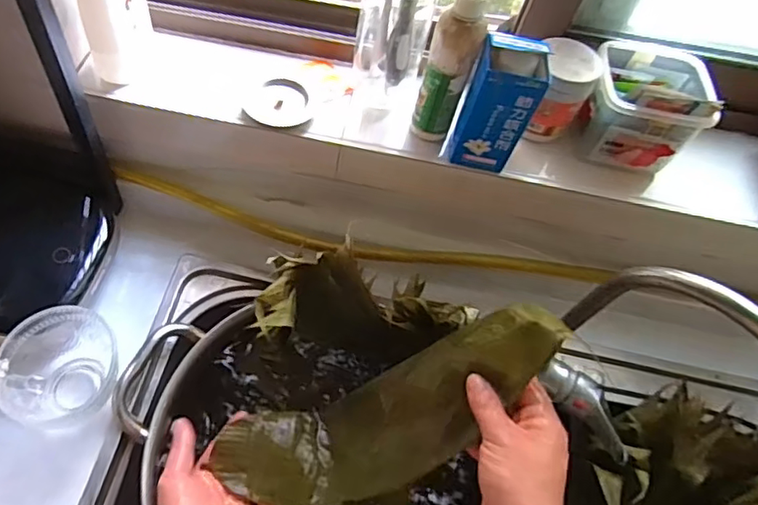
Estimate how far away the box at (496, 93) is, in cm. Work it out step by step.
Edge pixels: (526, 37), (476, 168)
Real size ≈ 13.4 cm
Size in the image = √((526 - 476)² + (168 - 37)²) = 140 px
Focal length ≈ 560 px
Distance = focal length × real size / size in the image = 560 × 13.4 / 140 = 53.6 cm
